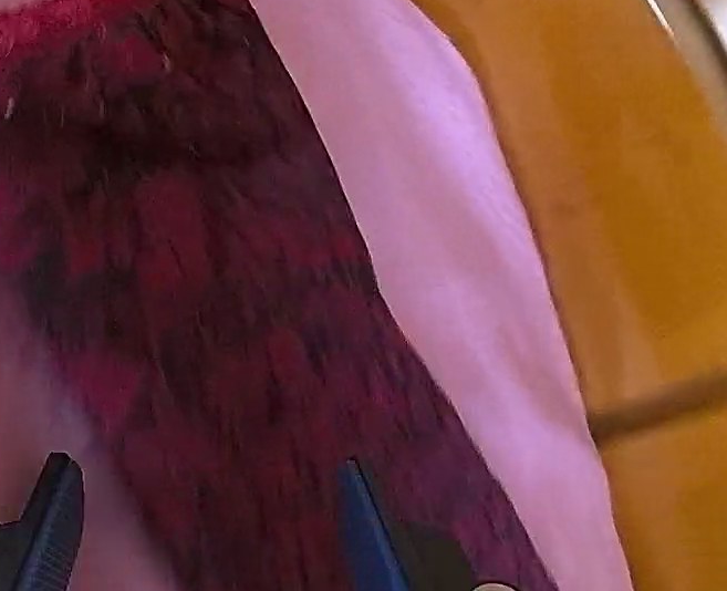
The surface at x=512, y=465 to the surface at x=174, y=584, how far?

The distance is about 150 millimetres.

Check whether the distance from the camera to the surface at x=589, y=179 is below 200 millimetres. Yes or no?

no

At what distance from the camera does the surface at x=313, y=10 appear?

About 234 millimetres from the camera.

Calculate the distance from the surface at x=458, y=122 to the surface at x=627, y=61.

approx 113 millimetres

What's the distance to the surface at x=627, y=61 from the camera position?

The depth is 330 millimetres.

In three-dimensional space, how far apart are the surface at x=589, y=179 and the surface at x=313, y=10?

About 195 millimetres, straight-line.

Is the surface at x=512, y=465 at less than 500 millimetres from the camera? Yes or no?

yes

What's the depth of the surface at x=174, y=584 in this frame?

Depth: 112 millimetres.

